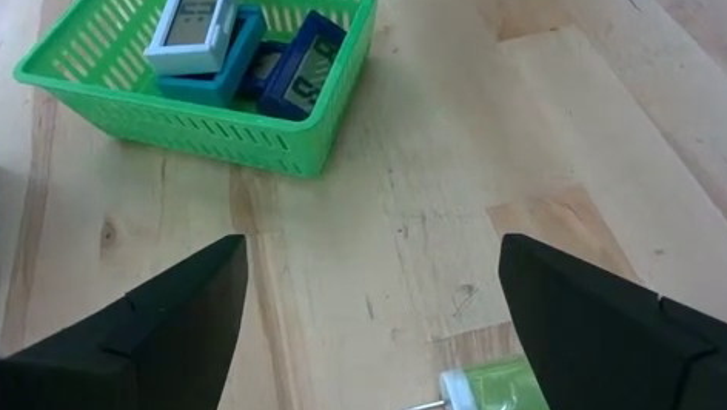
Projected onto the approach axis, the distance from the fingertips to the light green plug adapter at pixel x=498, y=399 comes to 17 millimetres.
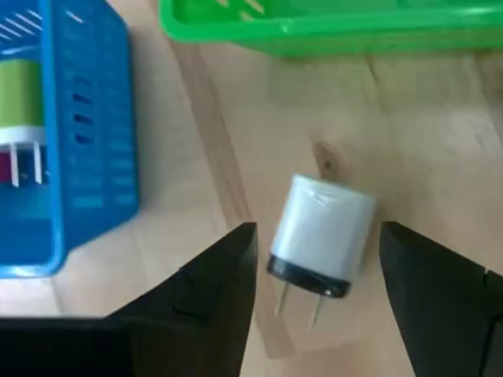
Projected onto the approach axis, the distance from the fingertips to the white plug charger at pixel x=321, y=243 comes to 5 millimetres.
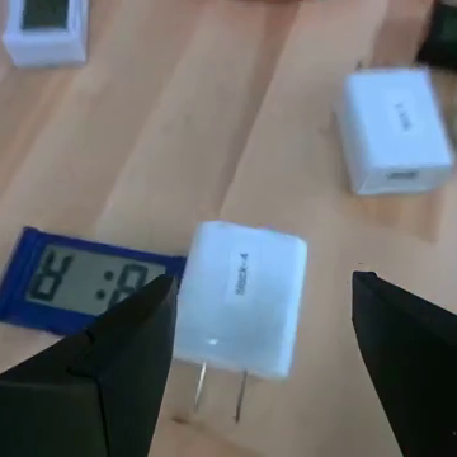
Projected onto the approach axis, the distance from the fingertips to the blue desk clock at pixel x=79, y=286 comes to 34 millimetres.
